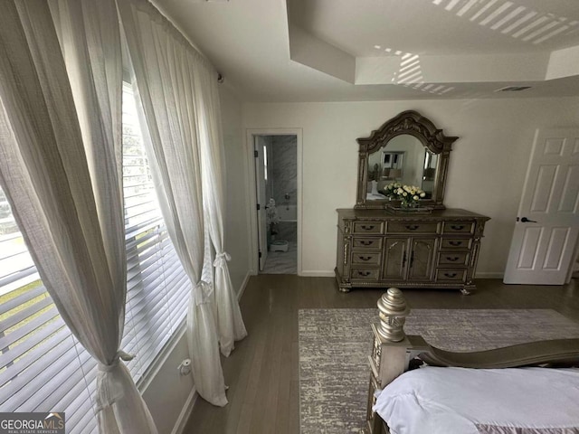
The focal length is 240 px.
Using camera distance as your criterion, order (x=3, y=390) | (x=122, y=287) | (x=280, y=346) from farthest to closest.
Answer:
(x=280, y=346), (x=122, y=287), (x=3, y=390)

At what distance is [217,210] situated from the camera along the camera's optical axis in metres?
1.92

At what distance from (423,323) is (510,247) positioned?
1908mm

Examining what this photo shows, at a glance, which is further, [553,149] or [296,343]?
[553,149]

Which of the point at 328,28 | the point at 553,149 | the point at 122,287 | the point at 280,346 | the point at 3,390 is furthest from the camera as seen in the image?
the point at 553,149

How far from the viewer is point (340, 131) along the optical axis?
3.16m

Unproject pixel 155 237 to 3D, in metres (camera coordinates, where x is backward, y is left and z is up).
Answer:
(-1.40, 0.80, -0.12)

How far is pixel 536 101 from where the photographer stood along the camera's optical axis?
2.98m

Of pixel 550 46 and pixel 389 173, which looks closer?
pixel 550 46

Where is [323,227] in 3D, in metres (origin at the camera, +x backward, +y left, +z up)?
(-3.45, -0.50, -0.15)

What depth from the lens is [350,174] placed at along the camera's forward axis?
10.7ft

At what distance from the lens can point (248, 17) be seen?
1258 millimetres

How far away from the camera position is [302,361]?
2.01 meters

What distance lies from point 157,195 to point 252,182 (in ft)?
7.07

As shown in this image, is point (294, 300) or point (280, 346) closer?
point (280, 346)

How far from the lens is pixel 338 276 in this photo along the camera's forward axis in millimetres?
3262

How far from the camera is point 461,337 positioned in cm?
228

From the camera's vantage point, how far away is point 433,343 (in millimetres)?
2219

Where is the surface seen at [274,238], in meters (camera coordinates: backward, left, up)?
(-5.16, 0.33, -0.47)

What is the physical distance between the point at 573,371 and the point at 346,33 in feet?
7.97

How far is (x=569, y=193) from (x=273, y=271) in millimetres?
4063

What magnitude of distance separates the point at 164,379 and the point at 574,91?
4842 mm

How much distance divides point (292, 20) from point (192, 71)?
2.74 ft
